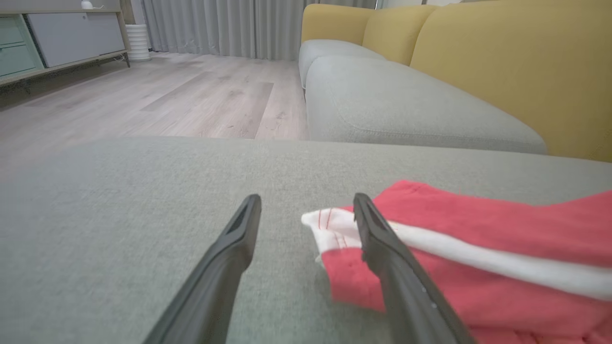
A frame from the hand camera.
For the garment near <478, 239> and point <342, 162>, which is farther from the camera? Point <342, 162>
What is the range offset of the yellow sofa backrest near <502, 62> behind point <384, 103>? 165 mm
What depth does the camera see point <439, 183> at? 252 mm
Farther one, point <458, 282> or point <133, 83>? Point <133, 83>
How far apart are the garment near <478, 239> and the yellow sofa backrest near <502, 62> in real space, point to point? 939 mm
